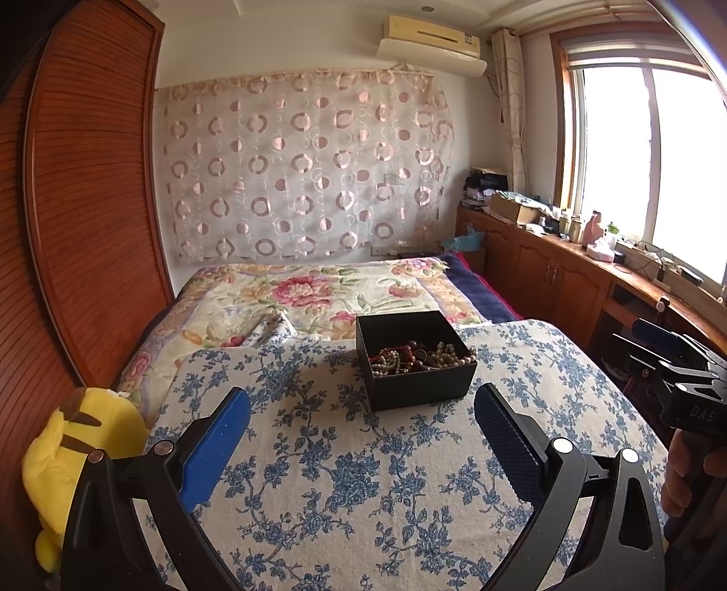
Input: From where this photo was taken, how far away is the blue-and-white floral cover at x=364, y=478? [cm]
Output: 23.8 cm.
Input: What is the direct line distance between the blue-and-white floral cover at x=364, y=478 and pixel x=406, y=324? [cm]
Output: 22.8 cm.
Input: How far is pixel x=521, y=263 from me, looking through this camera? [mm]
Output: 1559 mm.
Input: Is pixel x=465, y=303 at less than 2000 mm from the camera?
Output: Yes.
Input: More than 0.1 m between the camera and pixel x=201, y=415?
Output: Yes.
